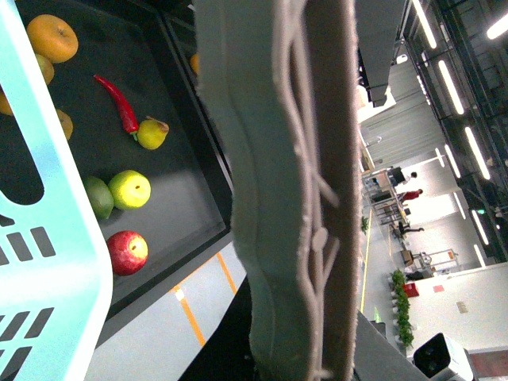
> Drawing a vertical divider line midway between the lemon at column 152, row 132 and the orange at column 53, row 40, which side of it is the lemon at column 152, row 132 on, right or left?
right
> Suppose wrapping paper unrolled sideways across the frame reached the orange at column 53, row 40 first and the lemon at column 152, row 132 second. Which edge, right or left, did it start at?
left
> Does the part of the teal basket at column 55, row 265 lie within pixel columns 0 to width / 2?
yes
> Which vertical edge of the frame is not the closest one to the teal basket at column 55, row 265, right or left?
right
